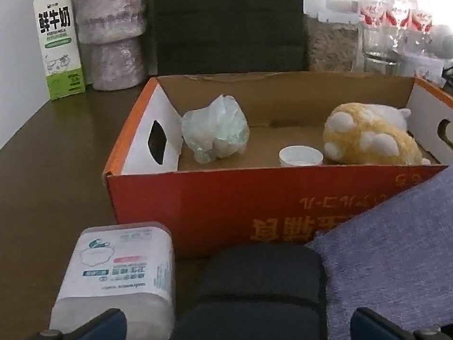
**Question:** If the camera moved only as far as the wipes pack is away, would it still fall short of the flower vase?
**Answer:** yes

**Question:** If the robot shifts sideways to the camera's right, does it go toward or away from the plush toy?
**Answer:** toward

**Question:** Does moving the flower vase rightward, as the camera sees it, eat into the gap between it and the plush toy?
**Answer:** yes

**Question:** A graduated filter darkens the photo progressively toward its bottom edge. Which of the wipes pack or the flower vase gets darkened more?
**Answer:** the wipes pack

**Question:** To push the wipes pack off the nearer of the photo's left and right edges, which side of it do I poke, left or right?
**Answer:** right

